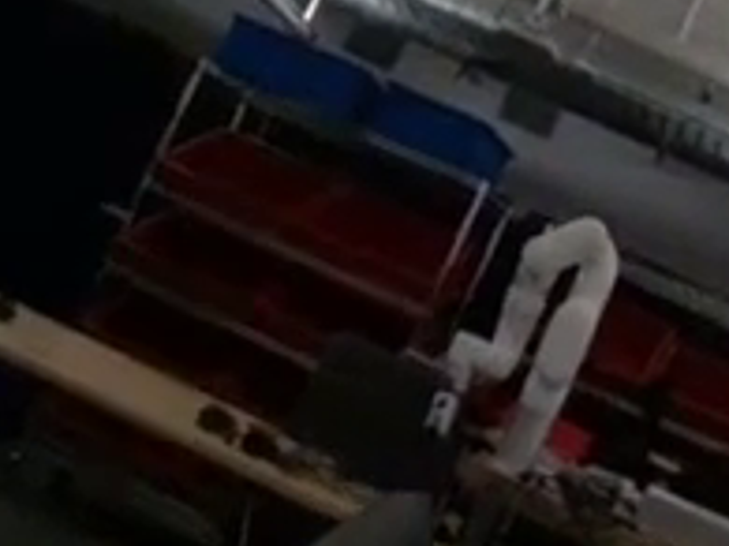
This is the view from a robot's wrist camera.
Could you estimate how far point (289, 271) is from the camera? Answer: 4.21 m
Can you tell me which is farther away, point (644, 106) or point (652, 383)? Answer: point (644, 106)
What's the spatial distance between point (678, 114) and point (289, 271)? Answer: 1.55 m
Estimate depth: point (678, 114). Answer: 4.46 m
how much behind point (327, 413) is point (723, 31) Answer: 1.10 m
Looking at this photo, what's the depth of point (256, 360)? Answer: 4.12 m
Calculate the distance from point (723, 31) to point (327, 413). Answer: 2.19 m
